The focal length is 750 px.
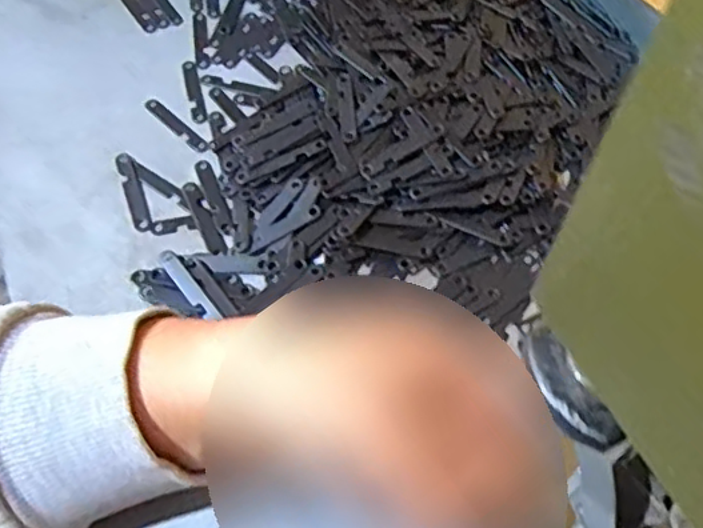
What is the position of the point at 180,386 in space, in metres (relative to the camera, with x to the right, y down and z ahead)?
(-0.060, 0.042, 0.271)

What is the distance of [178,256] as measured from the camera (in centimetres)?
38.0

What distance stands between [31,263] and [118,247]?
0.044 meters

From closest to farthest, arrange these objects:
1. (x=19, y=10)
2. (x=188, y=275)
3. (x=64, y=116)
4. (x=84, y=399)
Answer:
(x=84, y=399) → (x=188, y=275) → (x=64, y=116) → (x=19, y=10)

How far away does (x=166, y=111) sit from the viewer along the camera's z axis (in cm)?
43.2

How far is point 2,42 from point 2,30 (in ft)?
0.034

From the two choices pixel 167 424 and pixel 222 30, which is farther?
pixel 222 30

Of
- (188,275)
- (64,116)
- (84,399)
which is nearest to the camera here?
(84,399)

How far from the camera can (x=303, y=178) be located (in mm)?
397

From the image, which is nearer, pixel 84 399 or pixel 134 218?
pixel 84 399

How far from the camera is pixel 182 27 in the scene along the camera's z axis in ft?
1.546

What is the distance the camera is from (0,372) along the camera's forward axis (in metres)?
0.274

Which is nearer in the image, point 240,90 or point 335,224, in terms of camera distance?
point 335,224

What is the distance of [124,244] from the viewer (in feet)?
1.282

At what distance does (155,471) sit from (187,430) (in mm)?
17

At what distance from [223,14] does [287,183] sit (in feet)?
0.502

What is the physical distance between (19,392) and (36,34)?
29.2 centimetres

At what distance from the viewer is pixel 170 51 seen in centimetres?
46.0

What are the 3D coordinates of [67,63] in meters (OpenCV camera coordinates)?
(-0.176, -0.125, 0.456)

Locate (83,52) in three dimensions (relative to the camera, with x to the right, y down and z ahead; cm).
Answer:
(-16.8, -13.3, 46.0)

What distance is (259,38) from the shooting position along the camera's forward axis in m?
0.472

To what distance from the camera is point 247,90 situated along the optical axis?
0.444m

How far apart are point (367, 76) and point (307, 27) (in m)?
0.068
